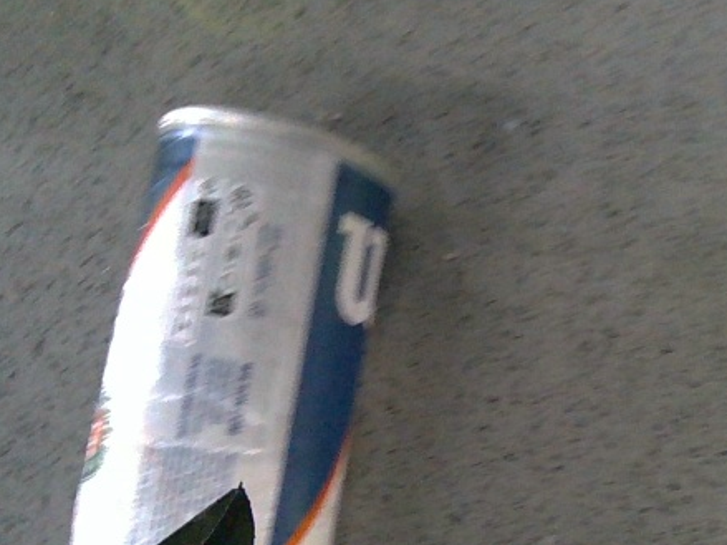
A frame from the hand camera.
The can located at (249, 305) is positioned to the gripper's left.
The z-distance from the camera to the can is 183 millimetres.
